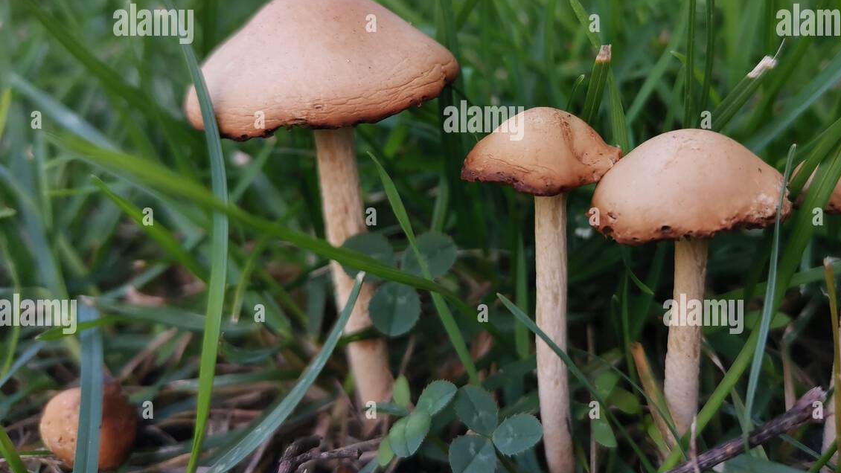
* **camera depth of the mushroom stem at 554,330 (mm):** 158
* **closest between point 62,428 and the twig at 755,439:** twig at 755,439
* **nearer of point 452,150 and the mushroom at 327,95:** mushroom at 327,95
* **range to the blade of grass at 768,298 (mm):** 143
* **depth reading for point 278,119 (mm):** 150
* **sensor-to-point 667,192 distance (mm):** 136
